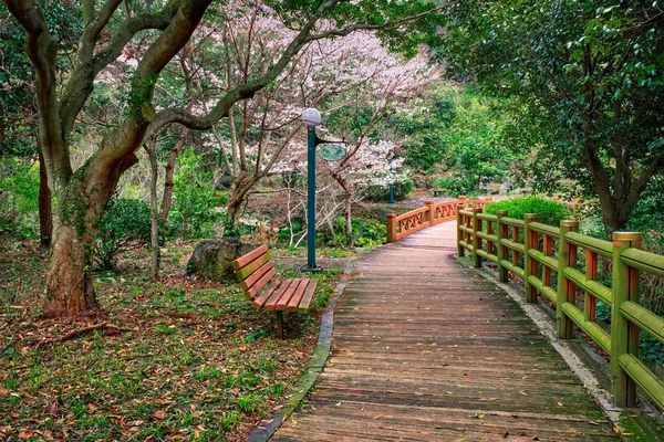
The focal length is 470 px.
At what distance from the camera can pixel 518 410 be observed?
11.0 ft

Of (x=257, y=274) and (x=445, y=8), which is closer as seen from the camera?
(x=257, y=274)

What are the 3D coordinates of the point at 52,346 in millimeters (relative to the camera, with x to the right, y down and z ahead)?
(-2541, 1142, 4250)

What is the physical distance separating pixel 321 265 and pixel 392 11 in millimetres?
4999

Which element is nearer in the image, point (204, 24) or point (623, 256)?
point (623, 256)

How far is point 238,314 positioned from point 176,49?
3.16 metres

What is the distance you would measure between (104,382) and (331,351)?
209 cm

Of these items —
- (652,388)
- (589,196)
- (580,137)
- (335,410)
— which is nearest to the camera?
(652,388)

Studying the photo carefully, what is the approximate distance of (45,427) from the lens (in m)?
2.89

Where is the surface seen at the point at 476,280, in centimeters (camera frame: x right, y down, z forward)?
(243, 100, 788)

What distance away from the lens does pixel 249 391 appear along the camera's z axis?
12.0 feet

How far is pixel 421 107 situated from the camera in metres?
19.5

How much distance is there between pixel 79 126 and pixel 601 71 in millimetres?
11429

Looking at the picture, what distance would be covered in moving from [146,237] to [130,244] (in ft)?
2.58

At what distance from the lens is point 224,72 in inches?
493

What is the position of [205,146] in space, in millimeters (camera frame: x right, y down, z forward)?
(-4876, -2875, 17984)

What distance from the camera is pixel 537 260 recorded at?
5.90m

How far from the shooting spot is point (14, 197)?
11.4 metres

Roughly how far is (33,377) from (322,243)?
13.6m

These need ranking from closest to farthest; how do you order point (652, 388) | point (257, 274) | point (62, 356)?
point (652, 388) → point (62, 356) → point (257, 274)

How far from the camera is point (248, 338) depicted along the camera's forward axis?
494 centimetres

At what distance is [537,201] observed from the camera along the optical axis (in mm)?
10094

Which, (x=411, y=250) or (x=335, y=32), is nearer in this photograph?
(x=335, y=32)
